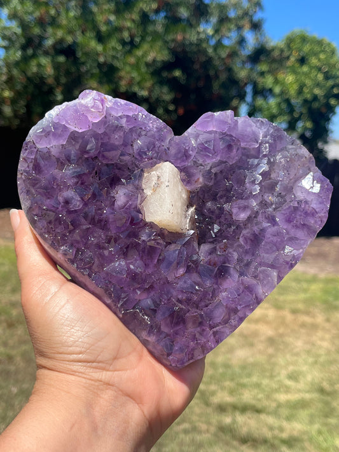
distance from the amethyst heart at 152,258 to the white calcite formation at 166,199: 1.1 inches
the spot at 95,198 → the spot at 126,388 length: 3.5 inches
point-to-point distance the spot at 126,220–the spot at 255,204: 2.5 inches
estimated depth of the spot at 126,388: 11.6 inches
